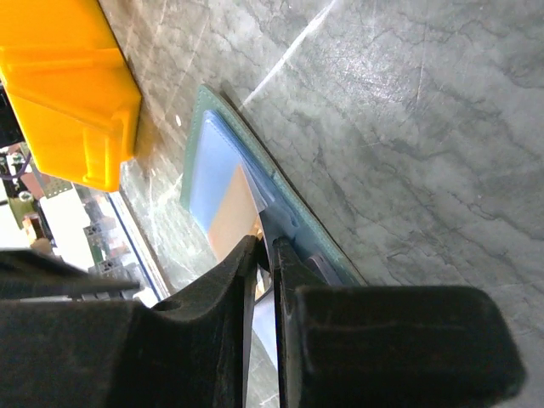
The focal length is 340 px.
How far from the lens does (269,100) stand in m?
0.133

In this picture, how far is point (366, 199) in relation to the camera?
11.0cm

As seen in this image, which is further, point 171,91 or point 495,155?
point 171,91

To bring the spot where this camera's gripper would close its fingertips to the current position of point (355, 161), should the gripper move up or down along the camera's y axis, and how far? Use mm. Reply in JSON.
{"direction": "up", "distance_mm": 30}

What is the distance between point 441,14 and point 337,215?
0.069 m

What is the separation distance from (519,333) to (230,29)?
5.64 inches

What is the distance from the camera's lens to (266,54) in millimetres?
126

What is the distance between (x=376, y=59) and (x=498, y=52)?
0.100 ft

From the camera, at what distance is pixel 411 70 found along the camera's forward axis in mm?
84

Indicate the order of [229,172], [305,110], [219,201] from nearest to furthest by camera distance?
[305,110], [229,172], [219,201]

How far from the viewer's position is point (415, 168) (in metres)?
0.092

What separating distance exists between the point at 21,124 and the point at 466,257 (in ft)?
1.141

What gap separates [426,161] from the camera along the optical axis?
8.9 centimetres

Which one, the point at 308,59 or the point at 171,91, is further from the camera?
the point at 171,91

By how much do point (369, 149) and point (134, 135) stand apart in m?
0.246

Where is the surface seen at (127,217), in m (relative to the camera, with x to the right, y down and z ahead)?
(-0.208, 0.021, 0.460)

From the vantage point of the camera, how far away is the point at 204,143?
0.181m

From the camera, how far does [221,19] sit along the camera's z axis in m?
0.141

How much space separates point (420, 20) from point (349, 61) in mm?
23

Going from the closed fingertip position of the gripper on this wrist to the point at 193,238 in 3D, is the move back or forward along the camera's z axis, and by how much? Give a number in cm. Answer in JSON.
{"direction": "forward", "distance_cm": 11.2}

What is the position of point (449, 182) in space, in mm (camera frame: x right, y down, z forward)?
(44, -5, 86)

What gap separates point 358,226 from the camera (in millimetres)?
116

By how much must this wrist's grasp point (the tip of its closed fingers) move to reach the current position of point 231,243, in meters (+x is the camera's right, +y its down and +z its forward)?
(-0.023, 0.007, 0.038)

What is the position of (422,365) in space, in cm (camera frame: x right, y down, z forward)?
(1.3, 1.5, 2.9)

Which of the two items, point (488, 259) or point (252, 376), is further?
point (252, 376)

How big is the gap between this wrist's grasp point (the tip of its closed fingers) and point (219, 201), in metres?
0.052

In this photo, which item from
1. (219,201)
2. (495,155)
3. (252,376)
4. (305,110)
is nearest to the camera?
(495,155)
